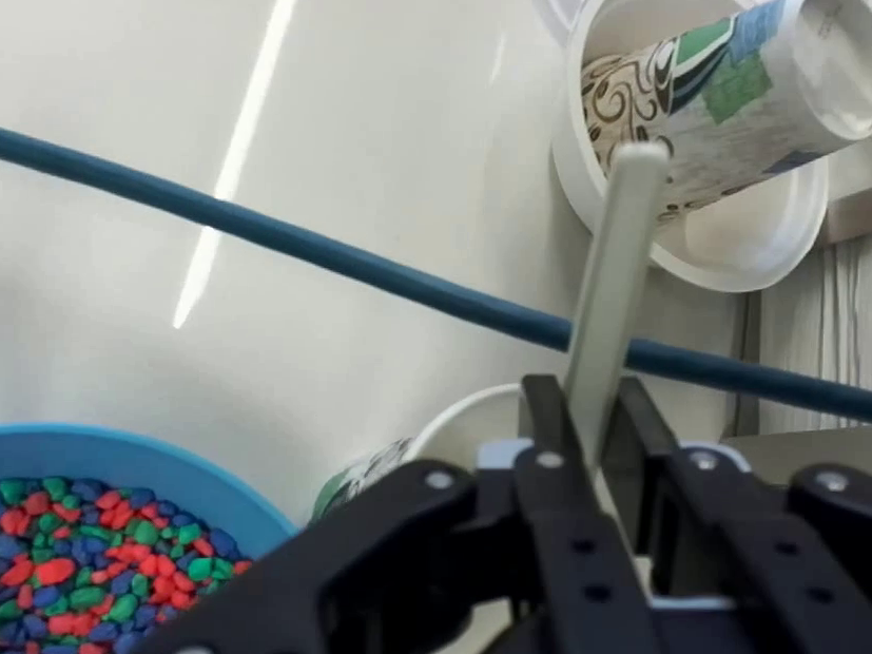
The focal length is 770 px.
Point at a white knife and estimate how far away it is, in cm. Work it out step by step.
Location: (612, 286)
Opposite edges: (579, 296), (635, 309)
Size in the image = √((635 - 579)² + (309 - 296)²) = 57 px
Real size ≈ 1.1 cm
Distance = focal length × real size / size in the image = 770 × 1.1 / 57 = 14.9 cm
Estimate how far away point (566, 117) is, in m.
0.326
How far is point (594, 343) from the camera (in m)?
0.158
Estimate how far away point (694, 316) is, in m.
0.394
